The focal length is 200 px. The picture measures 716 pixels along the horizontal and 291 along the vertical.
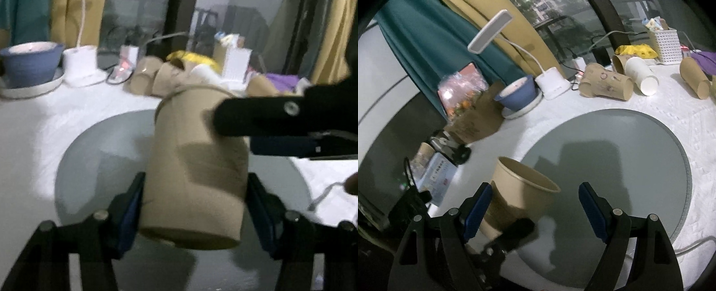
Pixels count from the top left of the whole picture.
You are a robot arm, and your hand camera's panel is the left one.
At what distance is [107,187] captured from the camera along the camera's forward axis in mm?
186

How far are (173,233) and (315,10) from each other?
1.422 metres

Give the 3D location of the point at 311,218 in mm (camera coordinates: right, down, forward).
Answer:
(150, 89, 179)

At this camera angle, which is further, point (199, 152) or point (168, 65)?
point (168, 65)

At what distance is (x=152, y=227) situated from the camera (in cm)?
8.5

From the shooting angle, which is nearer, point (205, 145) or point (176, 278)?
point (205, 145)

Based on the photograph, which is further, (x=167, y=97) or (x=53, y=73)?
(x=53, y=73)

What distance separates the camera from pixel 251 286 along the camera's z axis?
11.9cm

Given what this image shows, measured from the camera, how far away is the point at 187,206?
84 millimetres

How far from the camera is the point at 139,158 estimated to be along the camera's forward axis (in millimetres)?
233

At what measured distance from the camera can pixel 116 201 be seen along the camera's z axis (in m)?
0.095

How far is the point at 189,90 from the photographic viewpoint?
0.380ft

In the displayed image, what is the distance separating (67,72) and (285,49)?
1.232 m

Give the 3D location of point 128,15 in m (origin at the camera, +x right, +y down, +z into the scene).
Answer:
(-0.177, -0.422, 0.535)

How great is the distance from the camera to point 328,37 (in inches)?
29.91

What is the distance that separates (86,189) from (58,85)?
32.3 centimetres

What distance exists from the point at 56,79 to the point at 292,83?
28.96 inches
